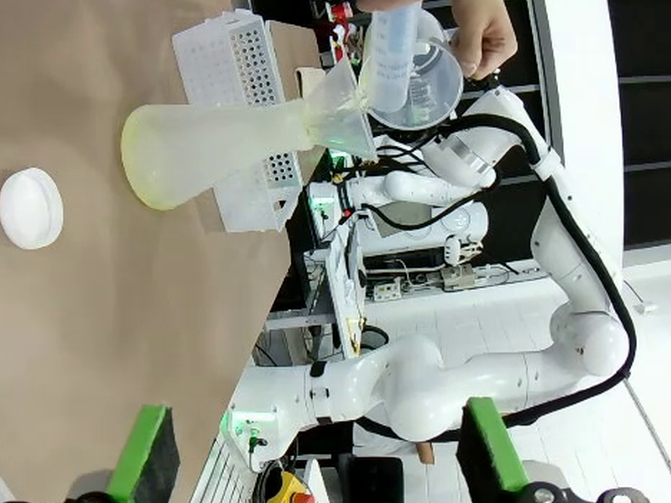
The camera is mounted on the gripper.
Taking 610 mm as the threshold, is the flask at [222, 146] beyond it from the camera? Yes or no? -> no
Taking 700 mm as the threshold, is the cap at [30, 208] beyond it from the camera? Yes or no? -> no
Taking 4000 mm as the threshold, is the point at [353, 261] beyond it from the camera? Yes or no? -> no
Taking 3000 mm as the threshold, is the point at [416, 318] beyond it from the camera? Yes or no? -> yes
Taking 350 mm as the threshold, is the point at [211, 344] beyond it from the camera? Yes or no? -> yes
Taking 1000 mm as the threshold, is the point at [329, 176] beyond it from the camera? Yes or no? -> yes
